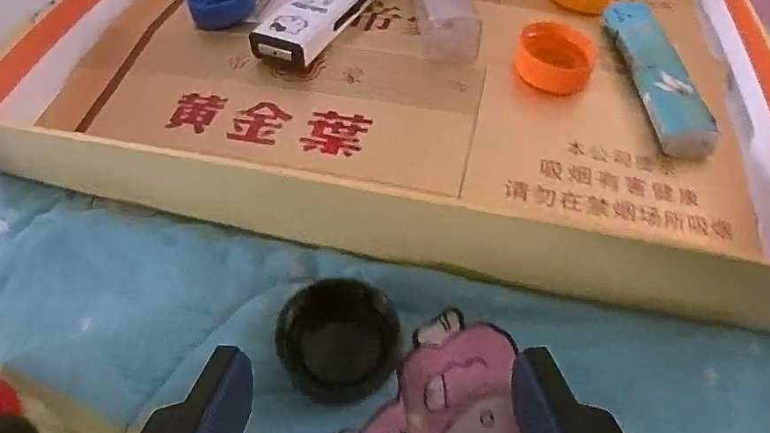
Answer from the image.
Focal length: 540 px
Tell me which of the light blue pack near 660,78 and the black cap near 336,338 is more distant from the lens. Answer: light blue pack
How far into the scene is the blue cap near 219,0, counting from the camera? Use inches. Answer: 8.6
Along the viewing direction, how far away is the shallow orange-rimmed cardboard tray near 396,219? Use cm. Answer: 13.3
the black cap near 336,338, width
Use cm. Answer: 3.0
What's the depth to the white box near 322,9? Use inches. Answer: 7.9
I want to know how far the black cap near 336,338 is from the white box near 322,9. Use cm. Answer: 13.2
